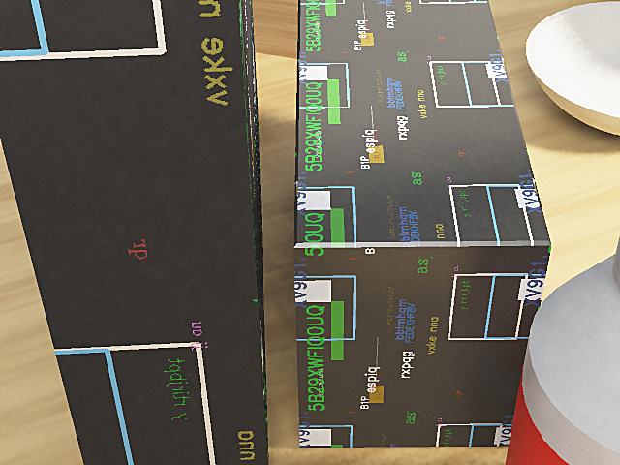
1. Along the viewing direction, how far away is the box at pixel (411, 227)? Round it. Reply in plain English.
Around 25 cm.
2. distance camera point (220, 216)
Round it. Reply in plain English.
22 cm, roughly.
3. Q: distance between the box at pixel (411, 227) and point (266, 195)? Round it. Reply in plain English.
roughly 14 cm
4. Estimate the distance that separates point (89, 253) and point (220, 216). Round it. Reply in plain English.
It comes to 3 cm.
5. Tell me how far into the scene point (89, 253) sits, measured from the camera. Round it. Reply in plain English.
I'd estimate 22 cm.
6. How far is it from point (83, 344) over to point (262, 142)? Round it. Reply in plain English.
They're about 17 cm apart.
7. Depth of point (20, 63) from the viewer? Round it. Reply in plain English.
I'd say 19 cm.
